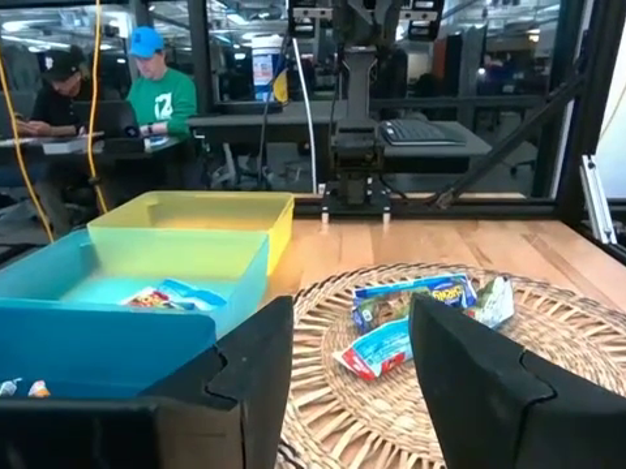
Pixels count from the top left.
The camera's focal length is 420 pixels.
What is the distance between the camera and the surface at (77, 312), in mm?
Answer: 346 mm
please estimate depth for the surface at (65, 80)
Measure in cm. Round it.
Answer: 256 cm
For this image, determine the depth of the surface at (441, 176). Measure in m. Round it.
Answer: 1.08 m
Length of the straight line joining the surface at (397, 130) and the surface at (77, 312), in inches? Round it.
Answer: 43 in
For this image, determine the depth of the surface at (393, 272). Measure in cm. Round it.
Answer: 54 cm
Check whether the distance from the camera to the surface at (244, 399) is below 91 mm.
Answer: yes
